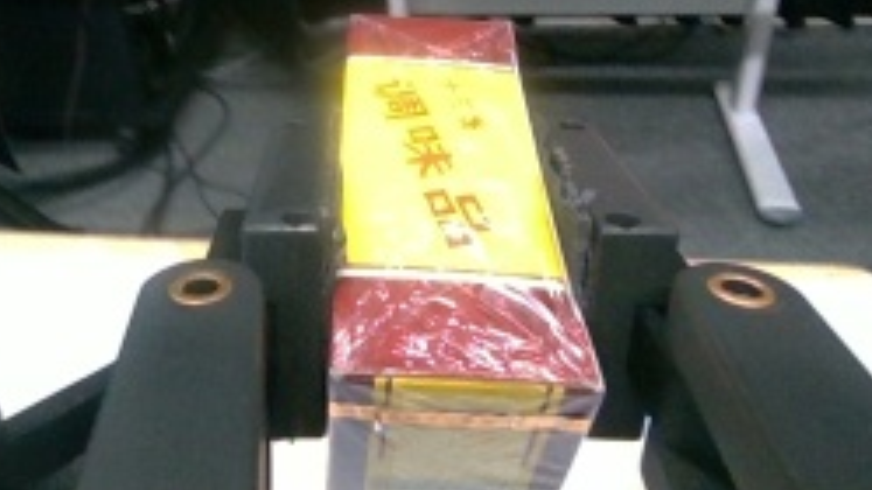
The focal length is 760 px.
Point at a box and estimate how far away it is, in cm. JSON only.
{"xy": [467, 379], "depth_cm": 6.0}
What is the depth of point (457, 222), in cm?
7.3
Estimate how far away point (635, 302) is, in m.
0.073
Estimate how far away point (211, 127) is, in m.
1.904
